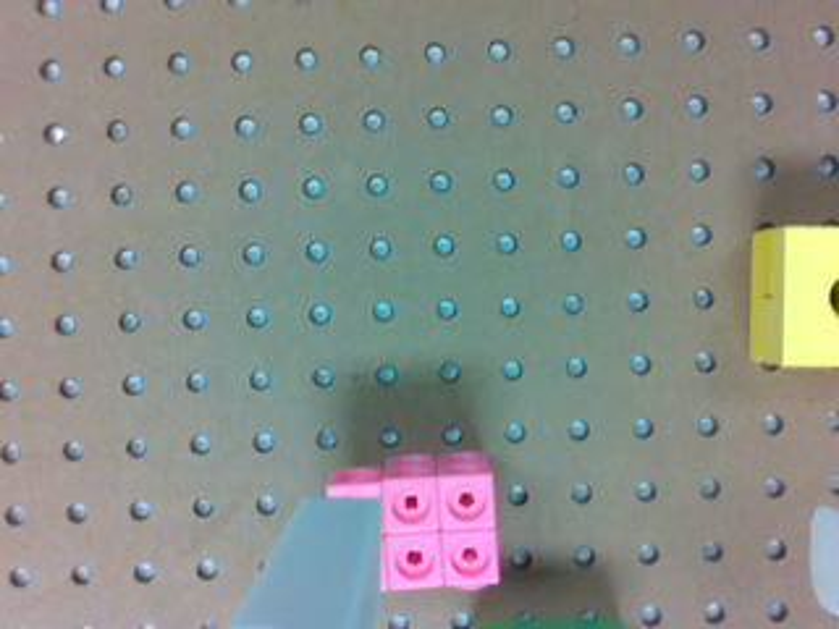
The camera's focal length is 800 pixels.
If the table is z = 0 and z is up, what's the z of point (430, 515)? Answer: About 38 mm
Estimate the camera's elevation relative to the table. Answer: About 313 mm
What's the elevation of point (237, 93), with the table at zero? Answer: About 0 mm
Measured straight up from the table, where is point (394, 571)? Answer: About 37 mm
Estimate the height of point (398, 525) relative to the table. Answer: About 38 mm
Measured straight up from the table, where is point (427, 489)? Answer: About 38 mm
